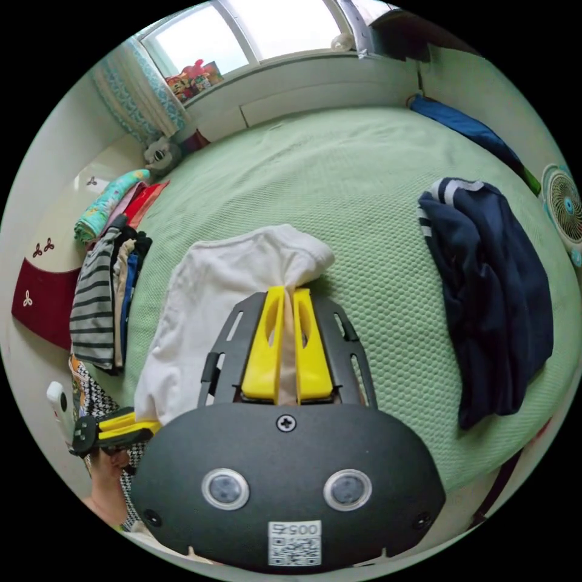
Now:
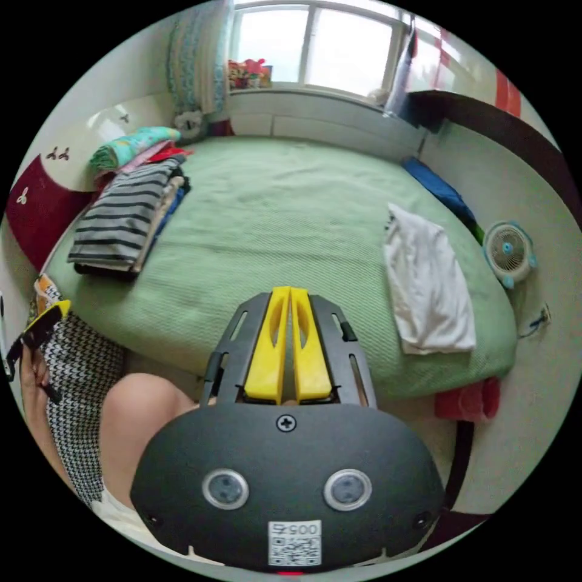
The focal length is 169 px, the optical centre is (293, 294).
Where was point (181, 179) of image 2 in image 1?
[130, 243]
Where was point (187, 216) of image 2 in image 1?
[146, 285]
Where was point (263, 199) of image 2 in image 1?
[212, 231]
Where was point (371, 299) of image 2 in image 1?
hidden
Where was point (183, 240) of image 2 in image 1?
[144, 324]
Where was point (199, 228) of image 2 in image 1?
[153, 304]
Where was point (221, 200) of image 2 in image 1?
[172, 251]
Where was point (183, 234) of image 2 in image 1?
[143, 314]
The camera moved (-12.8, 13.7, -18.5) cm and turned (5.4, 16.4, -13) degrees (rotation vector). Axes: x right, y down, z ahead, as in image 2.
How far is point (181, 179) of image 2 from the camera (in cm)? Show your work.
In image 1: (130, 243)
Lens distortion: too large to triangulate
Depth ≈ 39.4 cm
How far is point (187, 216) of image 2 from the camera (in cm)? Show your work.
In image 1: (146, 285)
Lens distortion: too large to triangulate
Depth ≈ 40.1 cm
